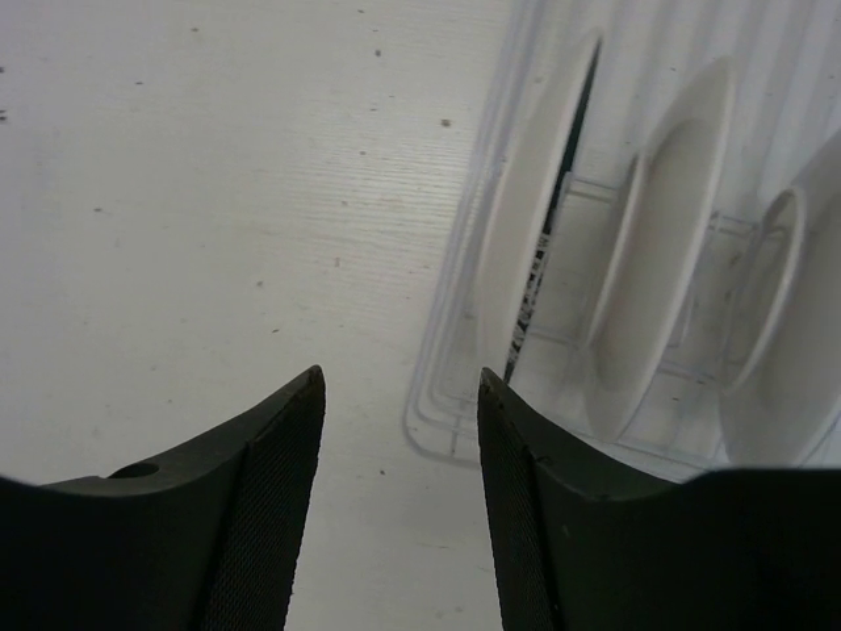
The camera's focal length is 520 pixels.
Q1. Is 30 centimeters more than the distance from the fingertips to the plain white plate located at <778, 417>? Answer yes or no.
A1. Yes

